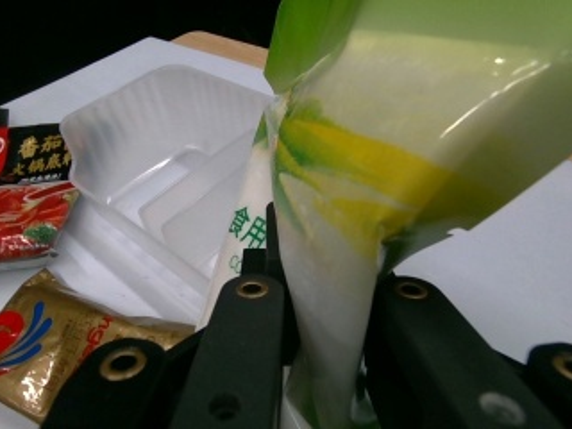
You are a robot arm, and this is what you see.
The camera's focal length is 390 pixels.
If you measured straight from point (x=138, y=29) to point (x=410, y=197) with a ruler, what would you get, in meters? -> Roughly 1.478 meters.
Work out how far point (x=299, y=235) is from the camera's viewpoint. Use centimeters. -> Roughly 8.7 centimeters.
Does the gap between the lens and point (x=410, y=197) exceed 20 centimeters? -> No.
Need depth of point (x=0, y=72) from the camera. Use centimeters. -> Roughly 97.4 centimeters.
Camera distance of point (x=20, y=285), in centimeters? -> Roughly 31.3 centimeters.
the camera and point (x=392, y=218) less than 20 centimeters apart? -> Yes.
